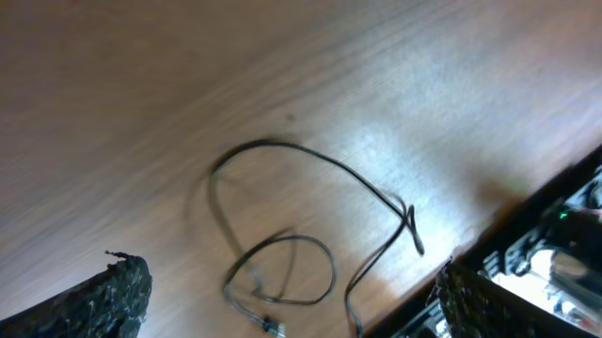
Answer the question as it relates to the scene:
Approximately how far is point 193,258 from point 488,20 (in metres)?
0.331

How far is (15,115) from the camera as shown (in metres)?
0.161

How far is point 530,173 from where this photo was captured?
41.1 centimetres

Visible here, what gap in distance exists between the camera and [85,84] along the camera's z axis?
169 millimetres

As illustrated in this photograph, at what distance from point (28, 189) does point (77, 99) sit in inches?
2.41

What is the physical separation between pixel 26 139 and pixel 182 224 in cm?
10.3

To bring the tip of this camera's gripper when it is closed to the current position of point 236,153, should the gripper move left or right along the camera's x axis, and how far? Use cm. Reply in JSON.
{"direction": "left", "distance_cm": 4.6}

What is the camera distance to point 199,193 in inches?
8.73

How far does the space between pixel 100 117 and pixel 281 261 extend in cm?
18.4

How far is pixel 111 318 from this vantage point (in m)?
0.078

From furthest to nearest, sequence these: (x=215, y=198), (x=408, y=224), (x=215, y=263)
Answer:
1. (x=408, y=224)
2. (x=215, y=263)
3. (x=215, y=198)

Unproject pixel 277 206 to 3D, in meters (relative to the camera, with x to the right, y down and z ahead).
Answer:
(-0.021, 0.030, 0.255)

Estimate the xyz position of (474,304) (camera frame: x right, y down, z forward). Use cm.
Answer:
(4.6, 3.6, 8.1)

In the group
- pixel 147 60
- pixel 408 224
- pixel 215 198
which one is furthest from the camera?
pixel 408 224

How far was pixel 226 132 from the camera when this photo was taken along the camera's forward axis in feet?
0.698

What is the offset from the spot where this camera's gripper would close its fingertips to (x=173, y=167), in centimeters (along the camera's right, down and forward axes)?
(-8.6, -3.5, 11.2)

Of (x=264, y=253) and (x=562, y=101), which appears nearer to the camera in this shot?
(x=264, y=253)

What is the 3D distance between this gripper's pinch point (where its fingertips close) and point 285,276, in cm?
20.7

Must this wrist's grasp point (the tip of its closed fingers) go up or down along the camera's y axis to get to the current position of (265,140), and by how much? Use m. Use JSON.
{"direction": "up", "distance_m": 0.055}

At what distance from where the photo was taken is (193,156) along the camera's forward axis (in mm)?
209

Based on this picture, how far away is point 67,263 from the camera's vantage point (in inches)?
7.90

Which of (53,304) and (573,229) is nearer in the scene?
(53,304)

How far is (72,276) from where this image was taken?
20.5 cm

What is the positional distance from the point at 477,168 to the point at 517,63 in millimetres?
119

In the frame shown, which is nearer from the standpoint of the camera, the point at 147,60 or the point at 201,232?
the point at 147,60

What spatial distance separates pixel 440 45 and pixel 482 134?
12.6 centimetres

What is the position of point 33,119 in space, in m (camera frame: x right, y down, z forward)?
(-0.146, -0.027, 0.165)
